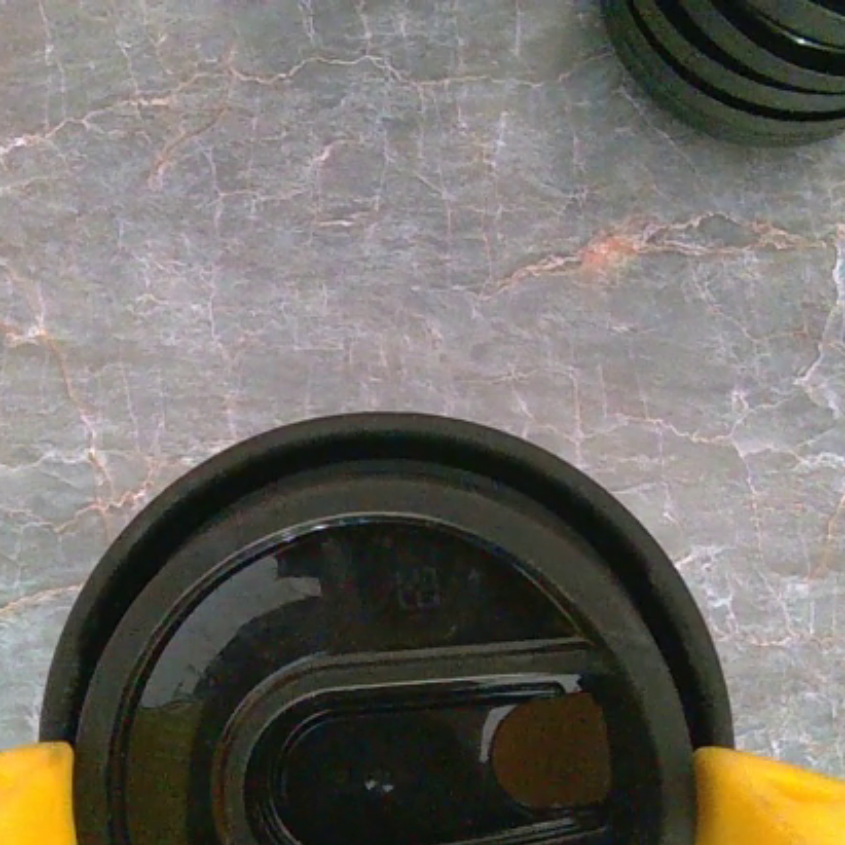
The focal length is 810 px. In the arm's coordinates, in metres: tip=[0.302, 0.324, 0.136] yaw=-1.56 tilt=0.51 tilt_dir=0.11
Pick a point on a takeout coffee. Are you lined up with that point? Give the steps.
Takeout coffee: pixel (387, 720)
Spot straight below the gripper: (387, 789)
Offset right in the image ≈ 0.000 m
Offset up in the image ≈ 0.007 m
Image right, in the arm's axes = (cos(yaw), sin(yaw)) = (cos(-1.56), sin(-1.56)) = (0.011, -1.000)
Image up, in the arm's axes = (-sin(yaw), cos(yaw)) = (1.000, 0.011)
Move = offset right · image right + offset up · image up = 0.000 · (0.011, -1.000) + 0.007 · (1.000, 0.011) = (0.007, 0.000) m
Target = tip + move = (0.302, 0.324) + (0.007, 0.000) = (0.309, 0.324) m
Length of the move = √(0.007² + 0.000²) = 0.007 m
Lined up (within 0.02 m)? 0.007 < 0.02, so yes
